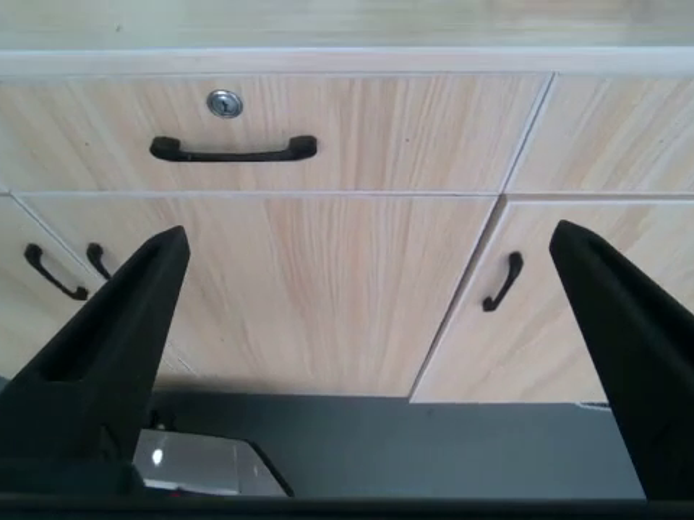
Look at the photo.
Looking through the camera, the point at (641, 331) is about 88 mm away.
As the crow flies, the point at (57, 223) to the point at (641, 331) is 471 mm.
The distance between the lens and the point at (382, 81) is 287 mm.
